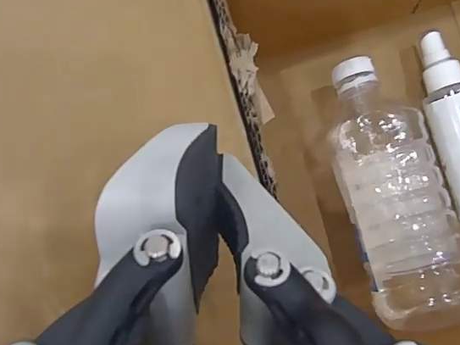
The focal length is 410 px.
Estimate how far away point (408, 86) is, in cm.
32.2
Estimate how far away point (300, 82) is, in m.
0.332
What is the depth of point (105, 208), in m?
0.104
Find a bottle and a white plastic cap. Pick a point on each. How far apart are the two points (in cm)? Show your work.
Bottle: at (385, 160), depth ≈ 27.5 cm
White plastic cap: at (351, 67), depth ≈ 28.4 cm
Offset across the image ≈ 6.8 cm
Depth offset = 28.4 − 27.5 = 0.9 cm
Straight-line distance = √(offset across the image² + depth offset²) = √(6.8² + 0.9²) = 6.9 cm
